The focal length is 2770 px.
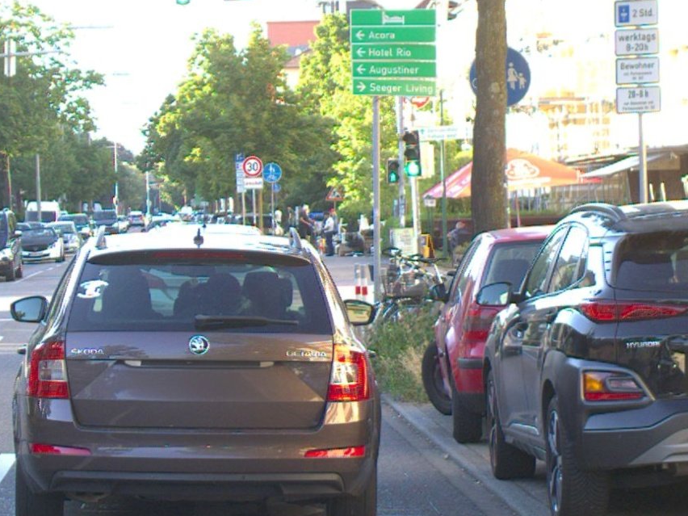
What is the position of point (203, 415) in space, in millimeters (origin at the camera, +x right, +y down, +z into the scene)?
(-615, 682, 12061)

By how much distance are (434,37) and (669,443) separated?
19.6m

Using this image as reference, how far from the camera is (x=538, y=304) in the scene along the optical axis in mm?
15544

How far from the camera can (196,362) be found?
39.3ft

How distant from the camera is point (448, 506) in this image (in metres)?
15.1

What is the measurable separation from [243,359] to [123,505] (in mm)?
892

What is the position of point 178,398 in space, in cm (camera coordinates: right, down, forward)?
(-72, 61, 1204)

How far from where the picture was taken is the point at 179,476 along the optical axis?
39.2 ft

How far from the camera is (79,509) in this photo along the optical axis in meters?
12.8

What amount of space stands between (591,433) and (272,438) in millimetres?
1851

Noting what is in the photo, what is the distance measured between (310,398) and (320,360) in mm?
176

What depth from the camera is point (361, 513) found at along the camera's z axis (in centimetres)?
1274

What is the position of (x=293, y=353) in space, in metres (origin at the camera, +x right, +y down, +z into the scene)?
(-0.22, 0.41, 12.07)

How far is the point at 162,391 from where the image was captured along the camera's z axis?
465 inches

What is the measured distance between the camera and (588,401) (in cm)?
1309

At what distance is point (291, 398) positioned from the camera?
476 inches

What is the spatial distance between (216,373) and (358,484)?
0.79 m
